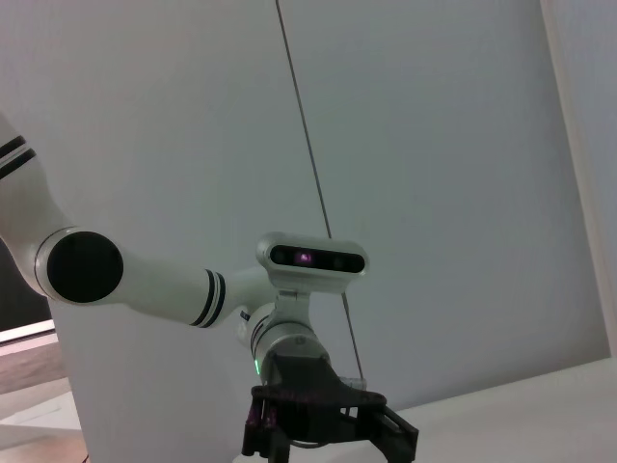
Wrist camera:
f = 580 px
Estimate the distance between the camera and pixel column 201, row 411.
About 0.766 m

Compute the depth of pixel column 324, row 125 in camera coordinates.
About 0.767 m

Pixel column 23, row 44 further away than pixel column 577, row 358? Answer yes or no.
No

distance camera pixel column 535, row 252
About 0.819 m

i need the depth for pixel column 153, row 389
About 0.756 m

does pixel column 386, row 333 sit further than 1.1 m away from the lens
Answer yes or no.
No

